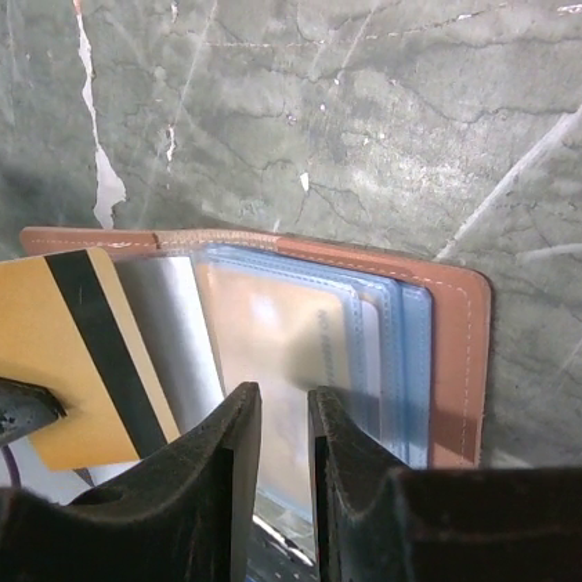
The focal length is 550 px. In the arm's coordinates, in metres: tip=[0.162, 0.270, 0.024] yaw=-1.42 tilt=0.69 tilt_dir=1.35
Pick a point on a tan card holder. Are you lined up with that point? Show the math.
Tan card holder: at (459, 291)
Going straight down, the gripper lands at: (306, 379)
Gap right in the picture ≈ 0.034 m
Gap up in the picture ≈ 0.038 m
Picture right, in the arm's axes = (cos(yaw), sin(yaw)) = (cos(-1.42), sin(-1.42)) = (0.150, -0.989)
Picture up, in the arm's axes = (-sin(yaw), cos(yaw)) = (0.989, 0.150)
Move = gap right × picture right + gap up × picture up = 0.034 × (0.150, -0.989) + 0.038 × (0.989, 0.150) = (0.043, -0.028) m
Goal = tip + move = (0.162, 0.270) + (0.043, -0.028) = (0.205, 0.242) m
Length of the move = √(0.043² + (-0.028)²) = 0.051 m
Lined up (within 0.02 m)? 0.051 ≥ 0.02, so no
